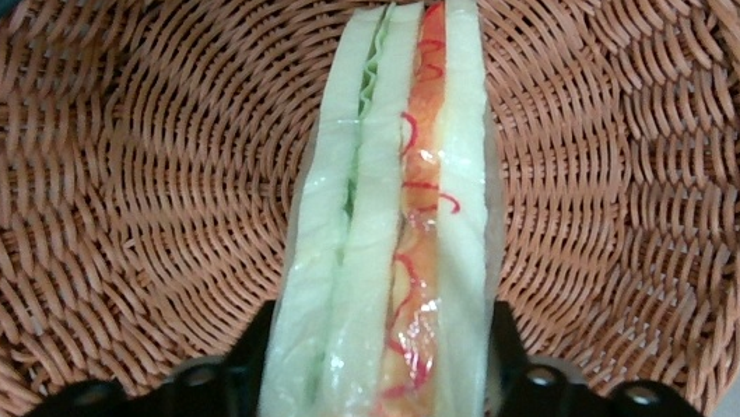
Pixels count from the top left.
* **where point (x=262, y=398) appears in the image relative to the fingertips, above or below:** Below.
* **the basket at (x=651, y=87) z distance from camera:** 0.205 m.
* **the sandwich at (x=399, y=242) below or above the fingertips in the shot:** Above.
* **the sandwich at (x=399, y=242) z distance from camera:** 0.133 m.
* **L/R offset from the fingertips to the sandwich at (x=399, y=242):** Right: 0.004 m.
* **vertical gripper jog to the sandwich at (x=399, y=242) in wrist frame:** Up: 0.034 m.
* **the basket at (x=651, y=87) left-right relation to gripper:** Right.
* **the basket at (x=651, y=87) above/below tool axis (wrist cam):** Up: 0.068 m.
